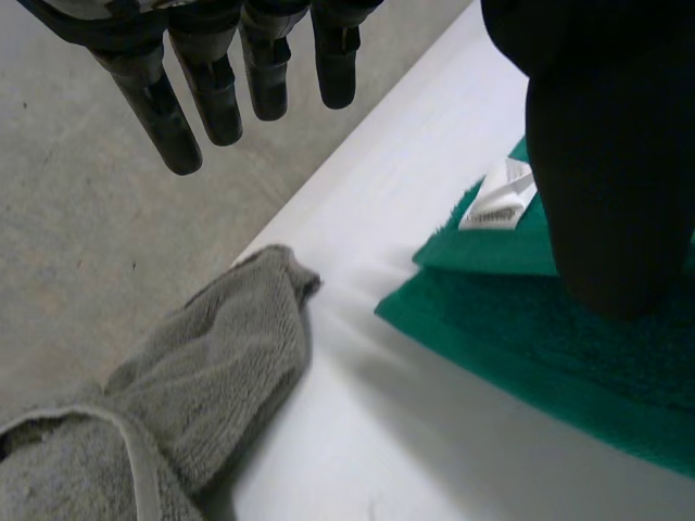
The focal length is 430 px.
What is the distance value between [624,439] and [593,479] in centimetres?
1.5

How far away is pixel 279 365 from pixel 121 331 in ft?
1.476

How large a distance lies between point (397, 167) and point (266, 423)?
0.827ft

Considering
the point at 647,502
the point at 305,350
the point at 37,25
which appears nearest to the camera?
the point at 647,502

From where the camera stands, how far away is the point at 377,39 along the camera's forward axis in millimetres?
681

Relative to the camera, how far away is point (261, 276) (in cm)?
31.5

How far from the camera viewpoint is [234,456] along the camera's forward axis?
0.753 ft

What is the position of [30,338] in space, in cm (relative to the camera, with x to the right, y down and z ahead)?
(-41.7, 9.7, 55.5)

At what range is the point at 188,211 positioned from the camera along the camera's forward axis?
60.9 centimetres

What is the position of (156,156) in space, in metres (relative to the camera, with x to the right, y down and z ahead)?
(-0.263, -0.147, 0.582)

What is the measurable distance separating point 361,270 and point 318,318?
45 mm

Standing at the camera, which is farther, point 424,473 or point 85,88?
point 85,88

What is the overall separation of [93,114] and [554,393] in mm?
613

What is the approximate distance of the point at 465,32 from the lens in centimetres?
60.5

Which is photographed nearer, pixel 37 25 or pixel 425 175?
pixel 425 175

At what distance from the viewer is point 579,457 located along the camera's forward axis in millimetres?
128

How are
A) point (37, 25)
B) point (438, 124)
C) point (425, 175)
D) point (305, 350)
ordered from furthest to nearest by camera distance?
1. point (37, 25)
2. point (438, 124)
3. point (425, 175)
4. point (305, 350)

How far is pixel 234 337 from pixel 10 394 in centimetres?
48.3

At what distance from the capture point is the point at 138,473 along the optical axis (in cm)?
18.2

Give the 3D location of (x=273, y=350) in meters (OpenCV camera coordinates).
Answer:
(-0.045, 0.051, 0.252)

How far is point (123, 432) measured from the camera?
197 mm

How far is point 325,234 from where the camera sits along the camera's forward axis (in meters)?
0.411

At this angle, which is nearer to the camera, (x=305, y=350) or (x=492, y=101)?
(x=305, y=350)
